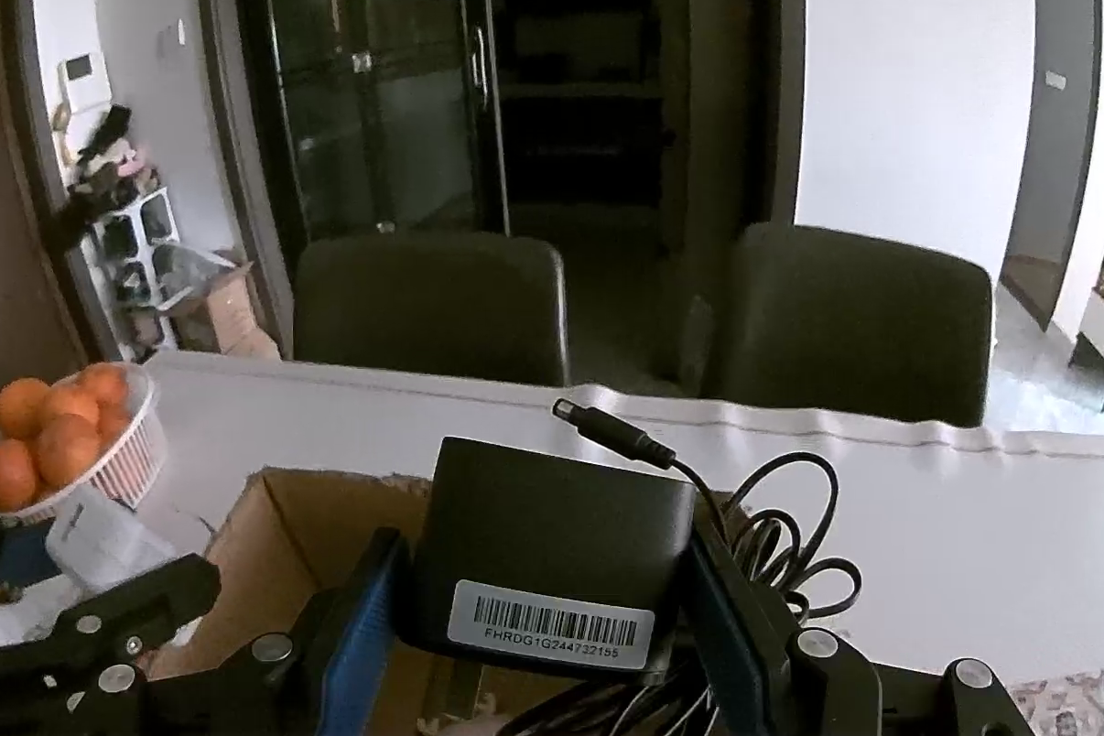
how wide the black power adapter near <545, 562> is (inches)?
2 inches

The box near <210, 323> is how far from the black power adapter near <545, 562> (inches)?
70 inches

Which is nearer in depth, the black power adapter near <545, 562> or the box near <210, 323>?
the black power adapter

